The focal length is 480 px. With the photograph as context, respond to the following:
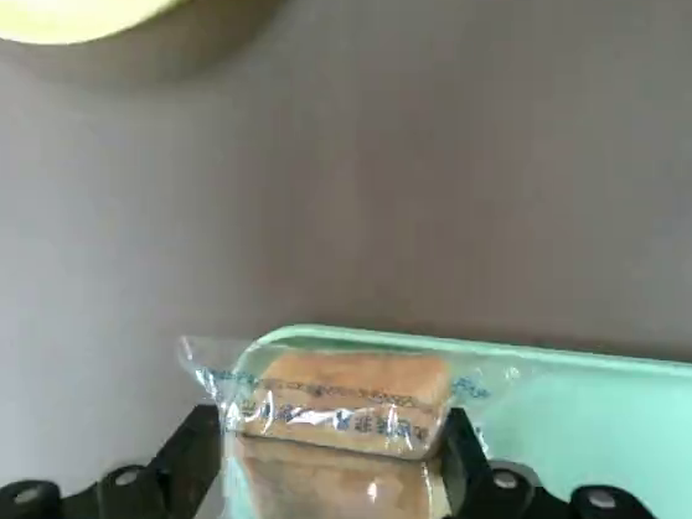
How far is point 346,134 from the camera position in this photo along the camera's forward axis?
18.6 centimetres

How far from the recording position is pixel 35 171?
0.212m

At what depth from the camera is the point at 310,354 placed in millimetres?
188

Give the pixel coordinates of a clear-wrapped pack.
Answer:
(335, 408)

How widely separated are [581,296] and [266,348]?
0.131m

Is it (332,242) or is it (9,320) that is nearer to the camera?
(332,242)

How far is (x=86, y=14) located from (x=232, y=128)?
2.62 inches

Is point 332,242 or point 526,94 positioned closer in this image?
point 526,94

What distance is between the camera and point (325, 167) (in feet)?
0.624

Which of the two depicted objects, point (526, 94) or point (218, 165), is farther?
point (218, 165)

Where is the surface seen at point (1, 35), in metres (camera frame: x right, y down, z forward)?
(-0.130, -0.085, 0.184)

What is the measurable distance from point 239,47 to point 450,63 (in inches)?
3.15

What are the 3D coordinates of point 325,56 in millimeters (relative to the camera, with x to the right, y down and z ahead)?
(-8, -76, 181)

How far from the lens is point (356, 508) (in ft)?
0.535

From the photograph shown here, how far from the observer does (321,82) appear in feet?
0.601

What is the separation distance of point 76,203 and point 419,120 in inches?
5.96

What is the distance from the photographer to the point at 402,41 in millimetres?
175

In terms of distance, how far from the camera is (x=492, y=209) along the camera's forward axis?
0.183 m
